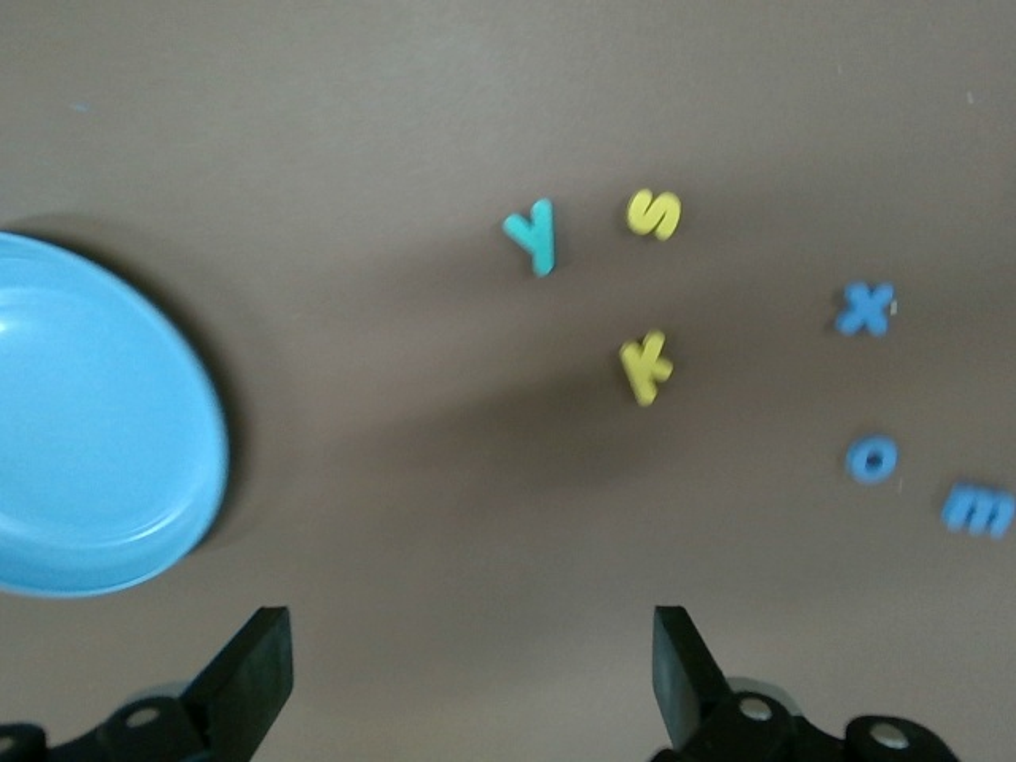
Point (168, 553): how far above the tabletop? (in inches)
0.7
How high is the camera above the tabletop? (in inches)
12.1
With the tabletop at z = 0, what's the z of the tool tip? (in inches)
6.8
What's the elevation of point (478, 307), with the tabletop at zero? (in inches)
0.0
